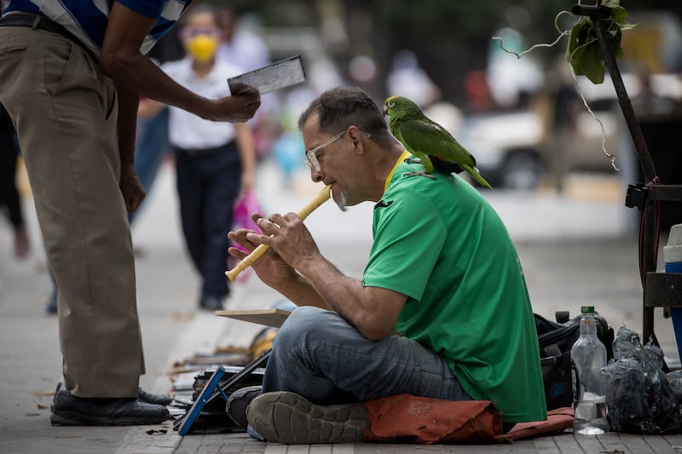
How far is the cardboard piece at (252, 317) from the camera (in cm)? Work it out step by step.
Endpoints: (216, 311), (286, 319)
Actual span: about 27.4 cm
Span in pixels = sqrt((286 - 216)^2 + (319 - 311)^2) = 70 px
Focal length: about 2390 px
Depth = focal length * actual span / span in pixels = 2390 * 27.4 / 70 = 935.5 cm
